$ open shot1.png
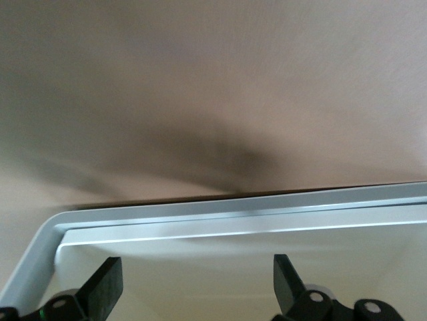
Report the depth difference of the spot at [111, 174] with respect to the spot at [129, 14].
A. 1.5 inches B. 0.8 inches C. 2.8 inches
C. 2.8 inches
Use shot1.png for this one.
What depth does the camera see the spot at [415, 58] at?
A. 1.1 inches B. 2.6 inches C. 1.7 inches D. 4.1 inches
D. 4.1 inches
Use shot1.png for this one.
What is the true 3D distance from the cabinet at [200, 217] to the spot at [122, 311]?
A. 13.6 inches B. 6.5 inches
B. 6.5 inches
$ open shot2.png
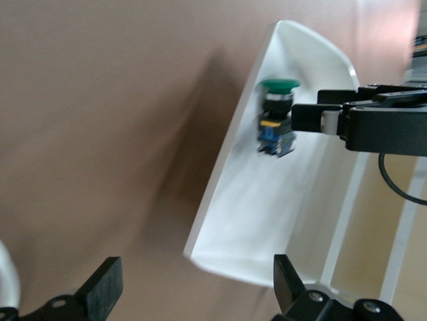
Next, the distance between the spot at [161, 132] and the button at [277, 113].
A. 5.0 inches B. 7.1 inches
A. 5.0 inches
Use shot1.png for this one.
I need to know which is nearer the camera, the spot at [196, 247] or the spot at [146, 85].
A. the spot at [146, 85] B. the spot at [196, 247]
A. the spot at [146, 85]
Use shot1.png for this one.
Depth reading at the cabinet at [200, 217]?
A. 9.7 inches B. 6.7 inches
B. 6.7 inches
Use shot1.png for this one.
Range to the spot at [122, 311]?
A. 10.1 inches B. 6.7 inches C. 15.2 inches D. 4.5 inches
A. 10.1 inches
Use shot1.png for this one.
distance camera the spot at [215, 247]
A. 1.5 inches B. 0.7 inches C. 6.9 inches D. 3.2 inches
C. 6.9 inches
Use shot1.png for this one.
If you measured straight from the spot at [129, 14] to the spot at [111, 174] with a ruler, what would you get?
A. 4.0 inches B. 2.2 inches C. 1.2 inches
A. 4.0 inches
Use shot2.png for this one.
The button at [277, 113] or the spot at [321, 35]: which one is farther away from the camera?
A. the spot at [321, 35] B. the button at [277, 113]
A. the spot at [321, 35]
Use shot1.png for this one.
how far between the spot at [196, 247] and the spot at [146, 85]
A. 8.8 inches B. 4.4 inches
B. 4.4 inches
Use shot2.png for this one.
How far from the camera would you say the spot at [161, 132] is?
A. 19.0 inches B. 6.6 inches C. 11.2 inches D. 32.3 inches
C. 11.2 inches
